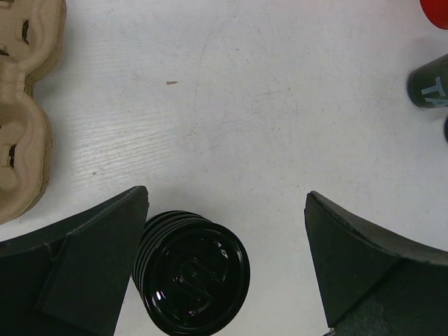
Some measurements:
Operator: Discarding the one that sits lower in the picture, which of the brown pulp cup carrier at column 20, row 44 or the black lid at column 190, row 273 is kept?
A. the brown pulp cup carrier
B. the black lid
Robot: A. the brown pulp cup carrier
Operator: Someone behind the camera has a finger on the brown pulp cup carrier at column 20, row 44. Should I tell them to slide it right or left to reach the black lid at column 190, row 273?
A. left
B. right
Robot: B. right
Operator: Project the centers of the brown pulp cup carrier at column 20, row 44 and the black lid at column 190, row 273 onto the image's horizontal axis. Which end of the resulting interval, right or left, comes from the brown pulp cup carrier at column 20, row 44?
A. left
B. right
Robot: A. left
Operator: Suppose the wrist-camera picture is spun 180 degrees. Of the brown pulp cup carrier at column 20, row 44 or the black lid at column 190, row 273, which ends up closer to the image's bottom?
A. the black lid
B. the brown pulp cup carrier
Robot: B. the brown pulp cup carrier
